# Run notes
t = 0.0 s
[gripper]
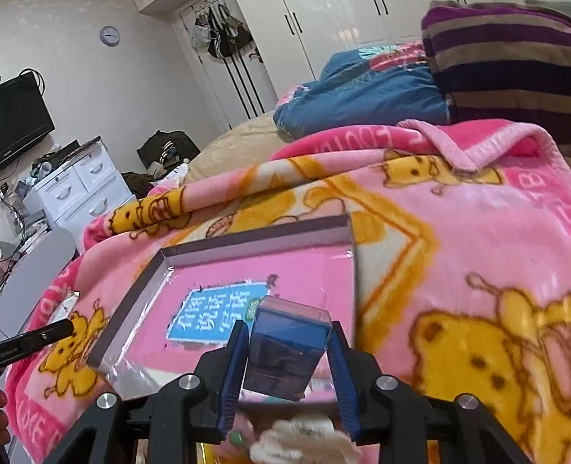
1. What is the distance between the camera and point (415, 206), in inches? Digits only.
13.8
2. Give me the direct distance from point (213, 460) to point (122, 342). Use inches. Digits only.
8.9
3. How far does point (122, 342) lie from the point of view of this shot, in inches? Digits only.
12.2
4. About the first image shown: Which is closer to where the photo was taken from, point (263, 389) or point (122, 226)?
point (263, 389)
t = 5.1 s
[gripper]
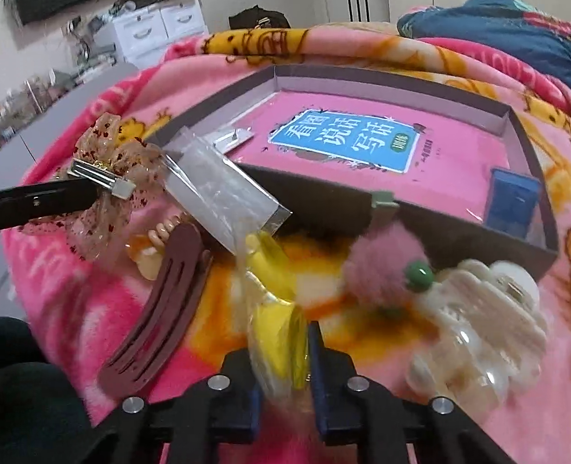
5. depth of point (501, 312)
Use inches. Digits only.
3.3
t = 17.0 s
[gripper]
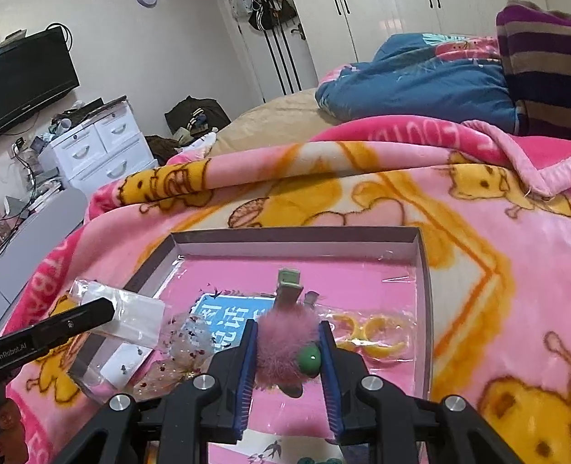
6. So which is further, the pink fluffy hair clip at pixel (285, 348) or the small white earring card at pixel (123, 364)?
small white earring card
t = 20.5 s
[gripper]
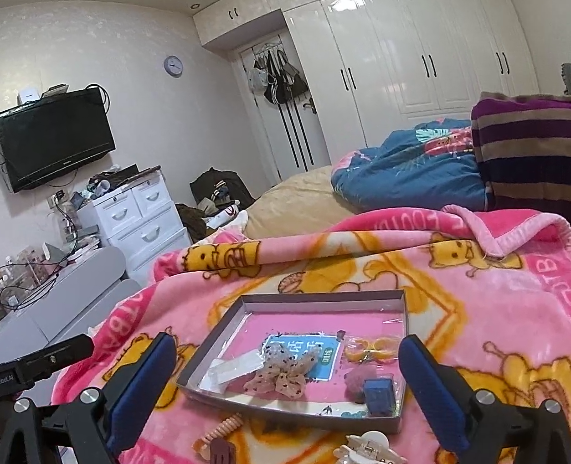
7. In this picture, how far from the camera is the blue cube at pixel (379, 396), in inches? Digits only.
9.8
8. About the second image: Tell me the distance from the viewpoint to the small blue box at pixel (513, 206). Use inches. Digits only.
4.5
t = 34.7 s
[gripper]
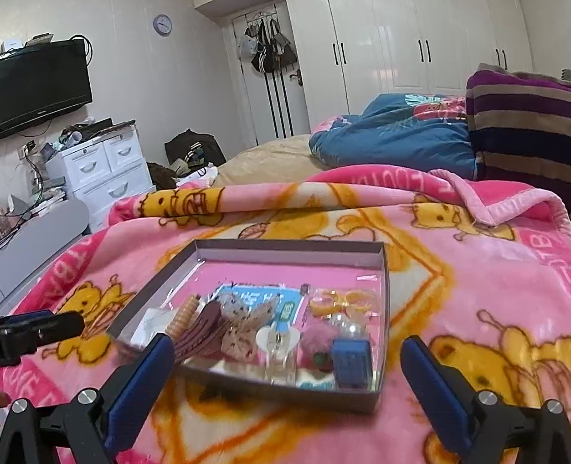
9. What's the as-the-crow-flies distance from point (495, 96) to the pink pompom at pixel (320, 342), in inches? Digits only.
24.6
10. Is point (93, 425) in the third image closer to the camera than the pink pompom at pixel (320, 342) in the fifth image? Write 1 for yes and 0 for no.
1
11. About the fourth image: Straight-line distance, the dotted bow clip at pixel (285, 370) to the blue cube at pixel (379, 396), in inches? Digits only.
5.4
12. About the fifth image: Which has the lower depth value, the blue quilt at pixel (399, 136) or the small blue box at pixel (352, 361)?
small blue box
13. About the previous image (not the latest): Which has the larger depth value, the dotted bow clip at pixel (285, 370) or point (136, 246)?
point (136, 246)
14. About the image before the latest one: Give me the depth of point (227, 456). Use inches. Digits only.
9.5
